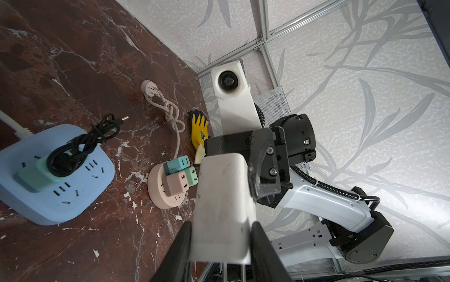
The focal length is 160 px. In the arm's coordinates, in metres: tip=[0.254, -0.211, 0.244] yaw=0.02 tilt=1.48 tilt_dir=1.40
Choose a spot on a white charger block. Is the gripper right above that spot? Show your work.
White charger block: pixel (225, 209)
Spot straight below the gripper: (16, 279)
Error right in the image ≈ -0.021 m (measured parallel to the ground, though from here the point appears right of the landing spot)
Error up in the image ≈ -0.001 m
Image right, in the arm's axes = (cos(yaw), sin(yaw)) = (cos(0.02), sin(0.02)) = (1.000, 0.020)
Image up, in the arm's axes = (-sin(yaw), cos(yaw)) = (-0.020, 1.000)
Move = error right × image right + error up × image up = -0.021 × (1.000, 0.020) + (-0.001) × (-0.020, 1.000) = (-0.021, -0.001) m
Goal = tip + move = (0.254, -0.211) + (-0.021, -0.001) = (0.233, -0.212) m
Length of the move = √((-0.021)² + (-0.001)²) = 0.021 m
Lined up (within 0.02 m)? 0.021 ≥ 0.02, so no
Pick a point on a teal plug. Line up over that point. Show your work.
Teal plug: pixel (189, 170)
Spot straight below the gripper: (16, 279)
Error right in the image ≈ 0.134 m
Error up in the image ≈ 0.207 m
Image right, in the arm's axes = (cos(yaw), sin(yaw)) = (cos(0.02), sin(0.02)) = (1.000, 0.020)
Image up, in the arm's axes = (-sin(yaw), cos(yaw)) = (-0.020, 1.000)
Move = error right × image right + error up × image up = 0.134 × (1.000, 0.020) + 0.207 × (-0.020, 1.000) = (0.130, 0.210) m
Goal = tip + move = (0.254, -0.211) + (0.130, 0.210) = (0.384, -0.001) m
Length of the move = √(0.130² + 0.210²) = 0.247 m
Lined up before moving (within 0.02 m)? 0.247 ≥ 0.02, so no
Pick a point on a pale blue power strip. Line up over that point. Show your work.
Pale blue power strip: pixel (50, 207)
Spot straight below the gripper: (16, 279)
Error right in the image ≈ -0.027 m (measured parallel to the ground, though from here the point appears right of the landing spot)
Error up in the image ≈ 0.052 m
Image right, in the arm's axes = (cos(yaw), sin(yaw)) = (cos(0.02), sin(0.02)) = (1.000, 0.020)
Image up, in the arm's axes = (-sin(yaw), cos(yaw)) = (-0.020, 1.000)
Move = error right × image right + error up × image up = -0.027 × (1.000, 0.020) + 0.052 × (-0.020, 1.000) = (-0.028, 0.051) m
Goal = tip + move = (0.254, -0.211) + (-0.028, 0.051) = (0.226, -0.160) m
Length of the move = √((-0.028)² + 0.051²) = 0.058 m
Lined up before moving (within 0.02 m)? 0.058 ≥ 0.02, so no
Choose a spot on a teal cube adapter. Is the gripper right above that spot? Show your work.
Teal cube adapter: pixel (177, 165)
Spot straight below the gripper: (16, 279)
Error right in the image ≈ 0.097 m
Error up in the image ≈ 0.197 m
Image right, in the arm's axes = (cos(yaw), sin(yaw)) = (cos(0.02), sin(0.02)) = (1.000, 0.020)
Image up, in the arm's axes = (-sin(yaw), cos(yaw)) = (-0.020, 1.000)
Move = error right × image right + error up × image up = 0.097 × (1.000, 0.020) + 0.197 × (-0.020, 1.000) = (0.093, 0.199) m
Goal = tip + move = (0.254, -0.211) + (0.093, 0.199) = (0.347, -0.012) m
Length of the move = √(0.093² + 0.199²) = 0.220 m
Lined up (within 0.02 m)? 0.220 ≥ 0.02, so no
